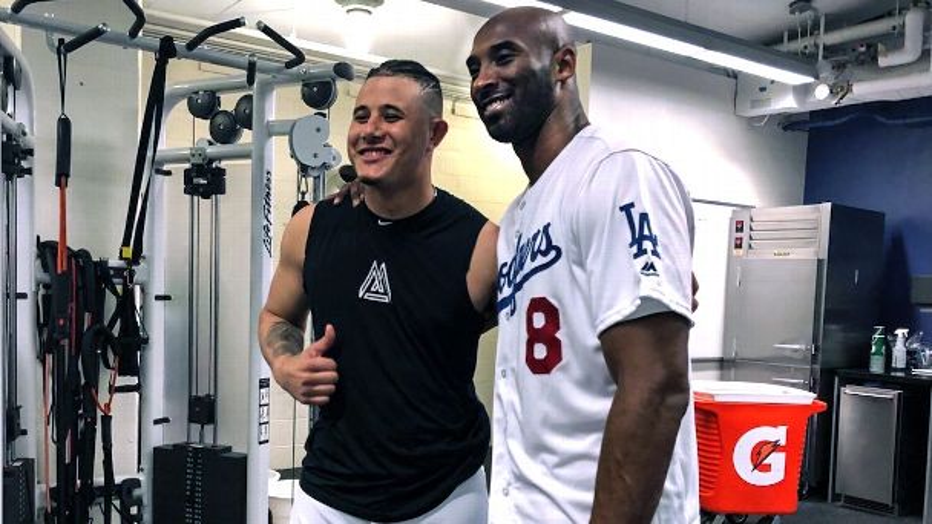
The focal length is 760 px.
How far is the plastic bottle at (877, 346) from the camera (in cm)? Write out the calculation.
Opposite edges: (879, 326), (876, 373)
Actual size ≈ 34.5 cm
Size in pixels = √((879 − 876)² + (373 − 326)²) = 47 px
Depth = focal length × actual size ÷ size in pixels = 760 × 34.5 ÷ 47 = 557.9 cm
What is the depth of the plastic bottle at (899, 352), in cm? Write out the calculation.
Opposite edges: (900, 327), (898, 371)
Actual size ≈ 32.2 cm
Size in pixels = √((900 − 898)² + (371 − 327)²) = 44 px
Depth = focal length × actual size ÷ size in pixels = 760 × 32.2 ÷ 44 = 556.2 cm
